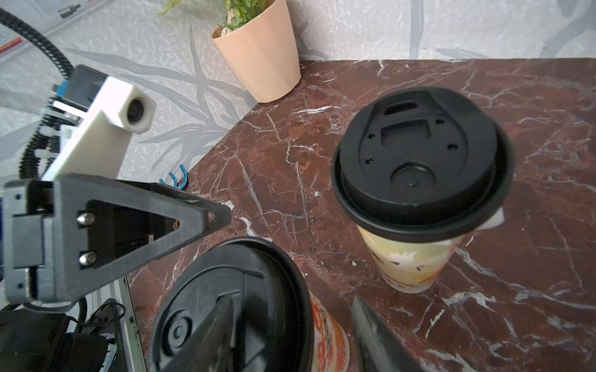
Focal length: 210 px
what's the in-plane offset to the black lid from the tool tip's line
Right: 2.5 inches, up: 2.0 inches
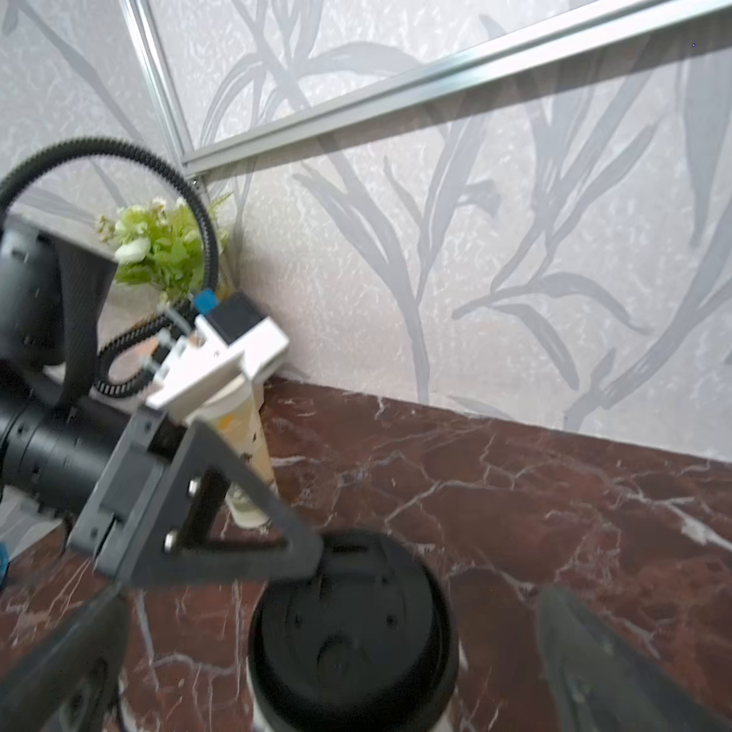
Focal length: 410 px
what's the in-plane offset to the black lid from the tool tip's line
Right: 0.3 inches, down: 2.9 inches
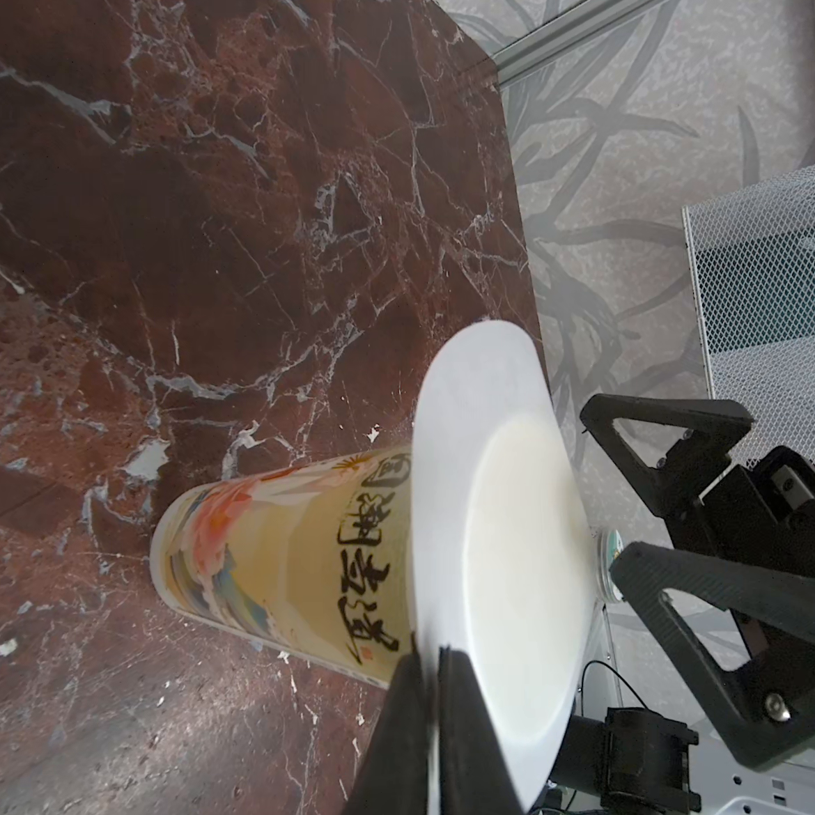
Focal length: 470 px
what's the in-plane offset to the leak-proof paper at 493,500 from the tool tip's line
Right: 0.6 inches, up: 0.6 inches
